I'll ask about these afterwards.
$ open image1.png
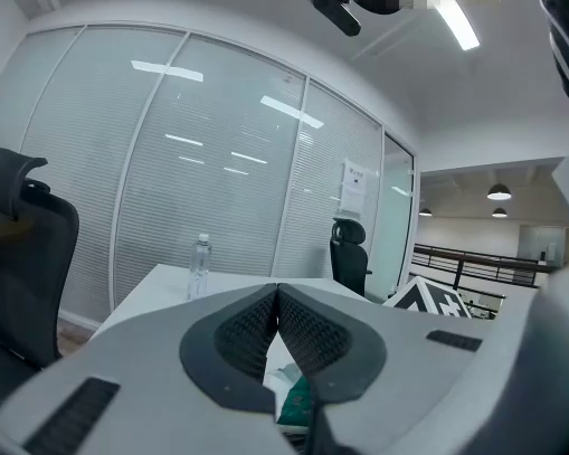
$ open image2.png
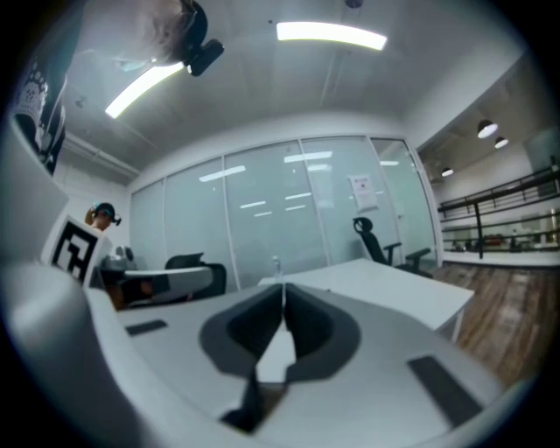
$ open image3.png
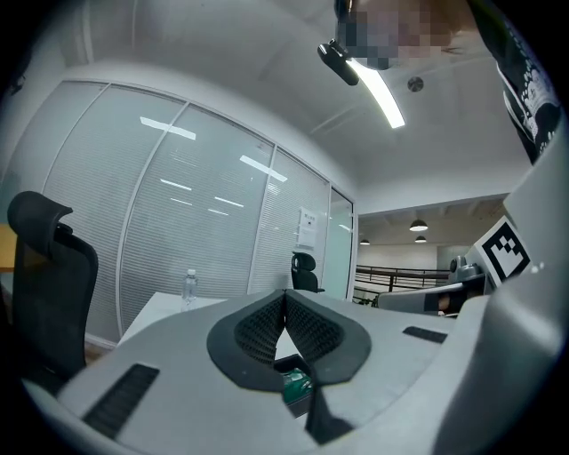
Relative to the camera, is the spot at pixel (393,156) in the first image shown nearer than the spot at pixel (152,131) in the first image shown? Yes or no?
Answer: No
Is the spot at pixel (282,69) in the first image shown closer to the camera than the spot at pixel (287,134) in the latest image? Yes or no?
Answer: Yes
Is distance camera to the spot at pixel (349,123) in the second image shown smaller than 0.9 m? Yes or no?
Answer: No
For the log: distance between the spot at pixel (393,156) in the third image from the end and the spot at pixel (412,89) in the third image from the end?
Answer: 1.46 m
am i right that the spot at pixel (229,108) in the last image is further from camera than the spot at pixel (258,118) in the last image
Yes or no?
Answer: No
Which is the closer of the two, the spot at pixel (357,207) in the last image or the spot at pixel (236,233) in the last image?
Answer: The spot at pixel (236,233) in the last image
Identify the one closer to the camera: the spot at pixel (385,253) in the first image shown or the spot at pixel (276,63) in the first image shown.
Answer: The spot at pixel (276,63) in the first image shown
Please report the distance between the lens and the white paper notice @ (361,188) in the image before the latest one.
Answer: 1.49 m
